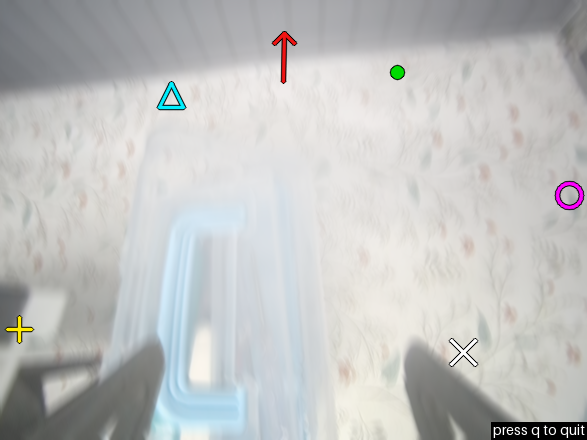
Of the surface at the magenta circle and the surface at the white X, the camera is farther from the surface at the magenta circle.
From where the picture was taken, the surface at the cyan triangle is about 17.5 inches away.
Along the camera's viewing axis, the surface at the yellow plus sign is 5.8 inches out.
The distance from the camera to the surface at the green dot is 16.4 inches.
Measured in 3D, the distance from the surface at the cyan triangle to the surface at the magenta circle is 24.3 inches.
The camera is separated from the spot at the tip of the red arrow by 17.3 inches.
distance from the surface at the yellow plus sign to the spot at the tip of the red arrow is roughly 19.8 inches
